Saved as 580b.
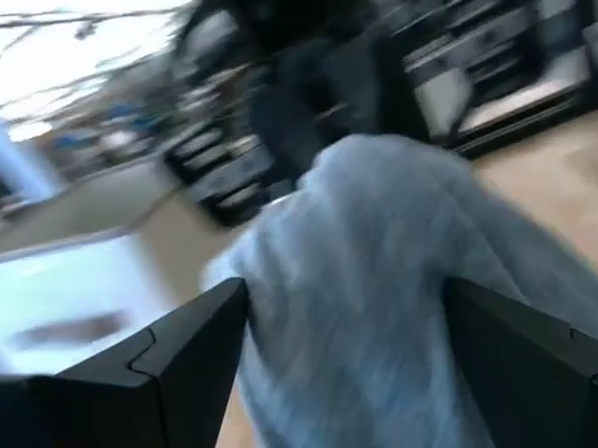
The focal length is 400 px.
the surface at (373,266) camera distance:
4.0 inches
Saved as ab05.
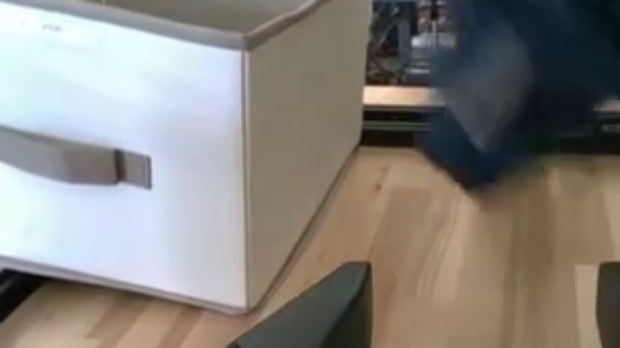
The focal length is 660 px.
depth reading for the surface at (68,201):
19.1 inches
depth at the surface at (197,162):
17.2 inches
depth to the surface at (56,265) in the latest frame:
20.4 inches
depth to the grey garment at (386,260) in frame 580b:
4.0 inches
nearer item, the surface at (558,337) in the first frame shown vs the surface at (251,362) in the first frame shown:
the surface at (558,337) in the first frame shown
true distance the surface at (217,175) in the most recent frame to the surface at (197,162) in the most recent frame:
0.6 inches
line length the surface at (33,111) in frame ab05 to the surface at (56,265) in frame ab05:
4.8 inches
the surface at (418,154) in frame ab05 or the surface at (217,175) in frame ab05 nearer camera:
the surface at (217,175) in frame ab05
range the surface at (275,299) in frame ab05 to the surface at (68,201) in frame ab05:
6.1 inches
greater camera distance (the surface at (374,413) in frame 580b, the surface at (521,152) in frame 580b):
the surface at (521,152) in frame 580b
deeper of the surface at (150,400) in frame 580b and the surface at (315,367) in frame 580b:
the surface at (315,367) in frame 580b
